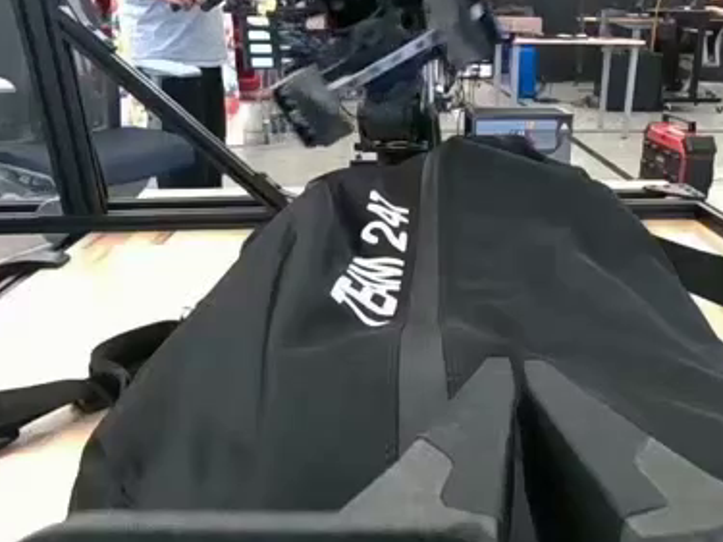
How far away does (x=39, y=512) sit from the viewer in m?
0.34

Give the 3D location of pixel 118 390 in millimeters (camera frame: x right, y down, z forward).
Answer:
(-150, 75, 415)

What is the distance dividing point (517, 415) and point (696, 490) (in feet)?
0.10

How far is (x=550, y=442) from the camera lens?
0.254 ft

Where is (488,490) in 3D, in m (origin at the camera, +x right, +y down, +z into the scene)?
(0.013, 0.022, 0.060)

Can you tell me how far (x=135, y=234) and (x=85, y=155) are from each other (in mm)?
99

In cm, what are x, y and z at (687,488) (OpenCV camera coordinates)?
(3.3, 2.2, 5.7)

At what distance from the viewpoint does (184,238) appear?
29.00 inches

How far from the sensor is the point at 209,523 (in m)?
0.04

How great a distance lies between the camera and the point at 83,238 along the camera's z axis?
75.3 cm

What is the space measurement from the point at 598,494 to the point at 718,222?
0.76m

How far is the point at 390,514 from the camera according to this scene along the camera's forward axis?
0.06 metres

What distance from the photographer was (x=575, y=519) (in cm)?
6.9

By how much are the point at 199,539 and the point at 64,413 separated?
1.397ft

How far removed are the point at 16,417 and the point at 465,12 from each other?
406 mm

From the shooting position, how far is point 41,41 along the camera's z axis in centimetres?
68.3

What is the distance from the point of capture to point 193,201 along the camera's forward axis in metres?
0.82

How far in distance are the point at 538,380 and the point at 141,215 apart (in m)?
0.74
